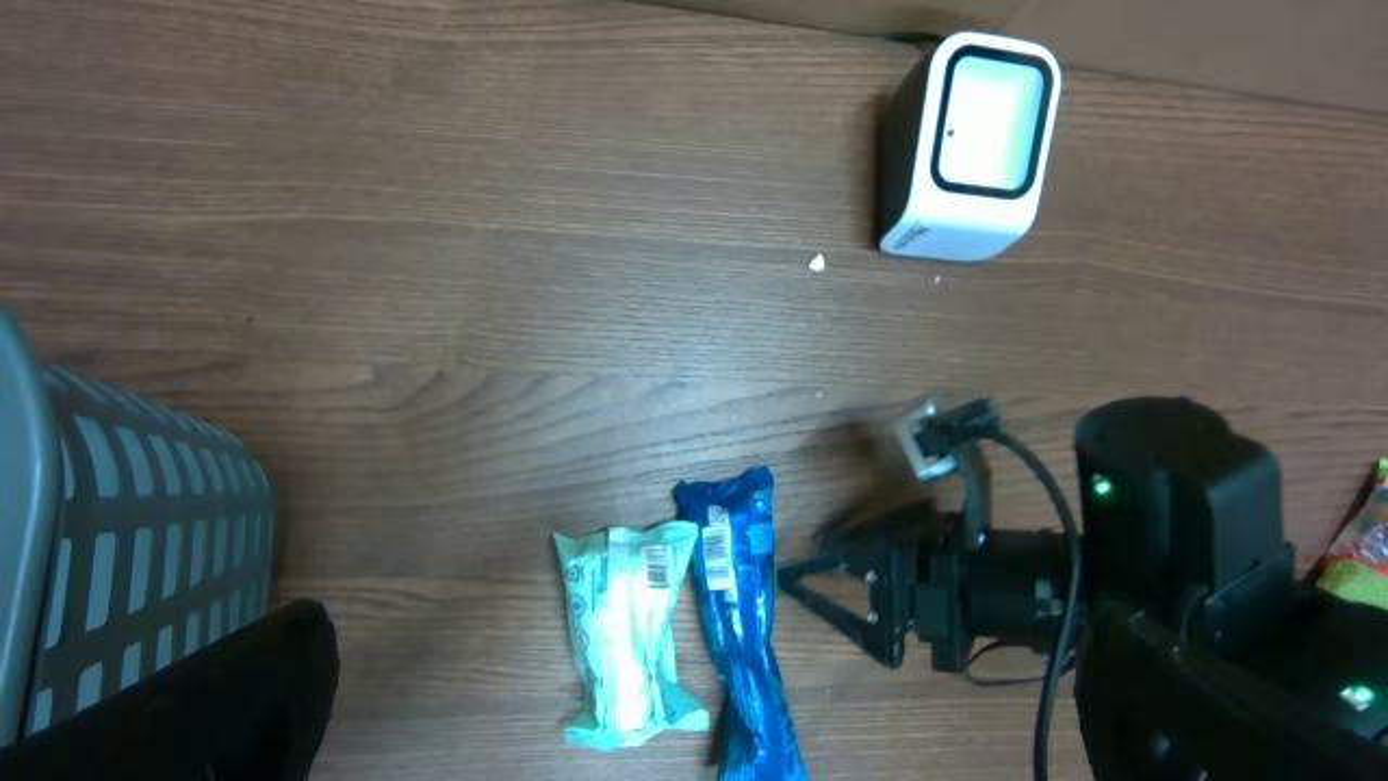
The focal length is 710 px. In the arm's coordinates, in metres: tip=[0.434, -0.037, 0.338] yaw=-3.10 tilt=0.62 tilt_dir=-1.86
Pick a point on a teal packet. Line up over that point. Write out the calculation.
Teal packet: at (623, 565)
Where the gripper would land: (568, 516)
Offset right in the image ≈ 0.030 m
Offset up in the image ≈ -0.026 m
Image right, in the arm's axes = (cos(yaw), sin(yaw)) = (cos(-3.10), sin(-3.10)) = (-0.999, -0.042)
Image up, in the arm's axes = (-sin(yaw), cos(yaw)) = (0.042, -0.999)
Move = offset right * image right + offset up * image up = 0.030 * (-0.999, -0.042) + (-0.026) * (0.042, -0.999) = (-0.031, 0.025) m
Goal = tip + move = (0.434, -0.037) + (-0.031, 0.025) = (0.403, -0.012) m
Distance to move = sqrt((-0.031)^2 + 0.025^2) = 0.040 m
Lined up already (within 0.02 m)? 0.040 >= 0.02, so no
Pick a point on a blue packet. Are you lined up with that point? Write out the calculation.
Blue packet: at (725, 506)
Where the gripper would land: (568, 516)
Offset right in the image ≈ 0.092 m
Offset up in the image ≈ 0.007 m
Image right, in the arm's axes = (cos(yaw), sin(yaw)) = (cos(-3.10), sin(-3.10)) = (-0.999, -0.042)
Image up, in the arm's axes = (-sin(yaw), cos(yaw)) = (0.042, -0.999)
Move = offset right * image right + offset up * image up = 0.092 * (-0.999, -0.042) + 0.007 * (0.042, -0.999) = (-0.092, -0.011) m
Goal = tip + move = (0.434, -0.037) + (-0.092, -0.011) = (0.342, -0.048) m
Distance to move = sqrt((-0.092)^2 + (-0.011)^2) = 0.093 m
Lined up (within 0.02 m)? 0.093 >= 0.02, so no
